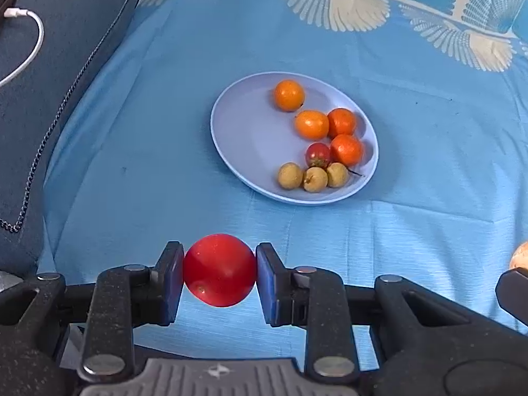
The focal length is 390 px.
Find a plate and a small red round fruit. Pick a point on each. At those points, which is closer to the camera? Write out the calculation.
Plate: pixel (254, 136), depth ≈ 44.7 cm
Small red round fruit: pixel (219, 266), depth ≈ 13.3 cm
Depths: 13.3 < 44.7
Answer: small red round fruit
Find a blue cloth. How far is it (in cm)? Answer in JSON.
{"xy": [487, 162], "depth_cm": 46.0}
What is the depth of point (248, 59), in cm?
53.4
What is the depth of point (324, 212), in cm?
39.5
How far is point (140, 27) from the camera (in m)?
0.543
